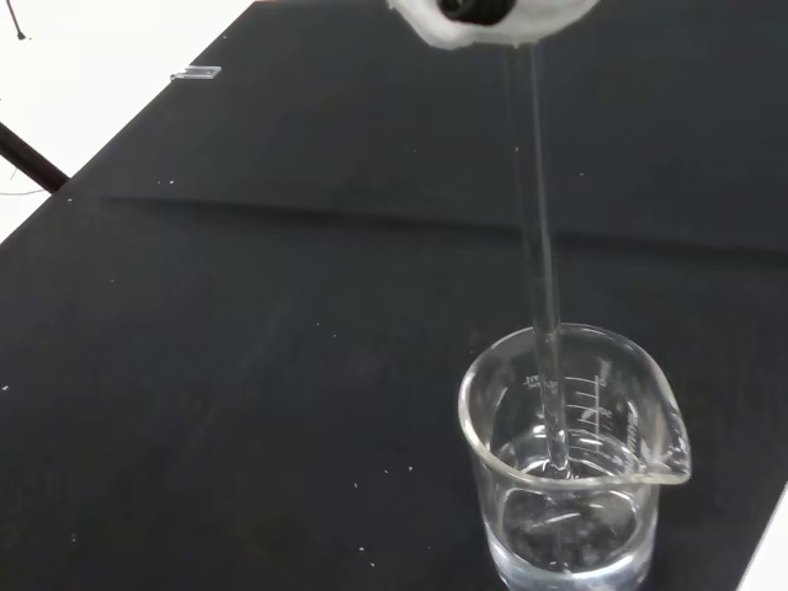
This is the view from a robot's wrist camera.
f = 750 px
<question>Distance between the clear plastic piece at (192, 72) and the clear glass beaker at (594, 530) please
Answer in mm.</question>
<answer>Approximately 586 mm.</answer>
